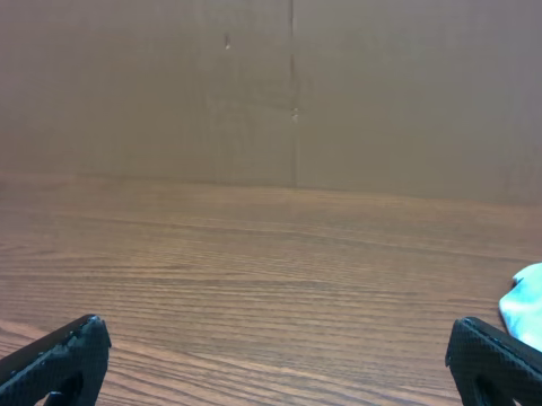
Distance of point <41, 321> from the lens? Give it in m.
Looks like 0.365 m.

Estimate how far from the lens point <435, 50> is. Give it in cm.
Roughly 49.4 cm from the viewpoint.

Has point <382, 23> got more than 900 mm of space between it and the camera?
No

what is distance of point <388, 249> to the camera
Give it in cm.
I'd say 45.8 cm.

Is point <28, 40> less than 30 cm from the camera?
No

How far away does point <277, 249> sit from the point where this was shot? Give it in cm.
Roughly 46.8 cm from the viewpoint.

